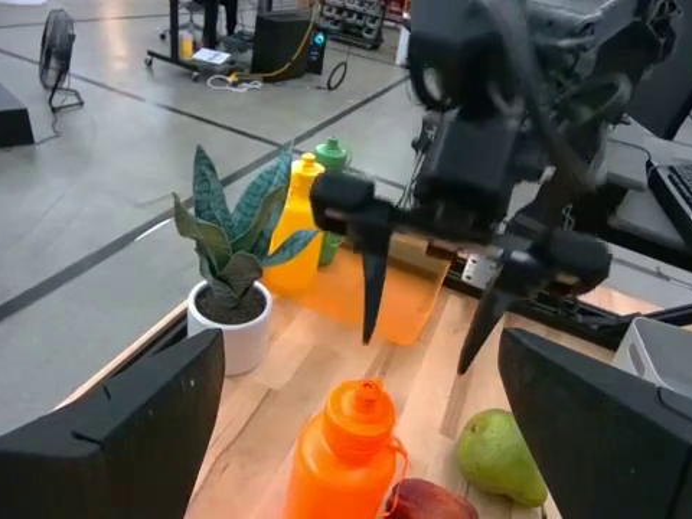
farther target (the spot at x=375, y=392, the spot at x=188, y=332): spot at x=188, y=332
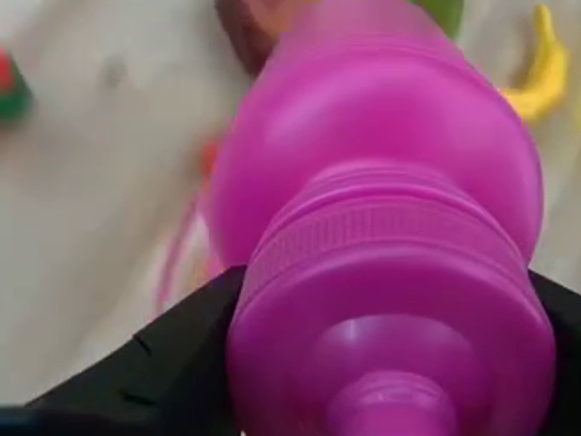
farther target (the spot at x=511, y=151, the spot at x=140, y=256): spot at x=140, y=256
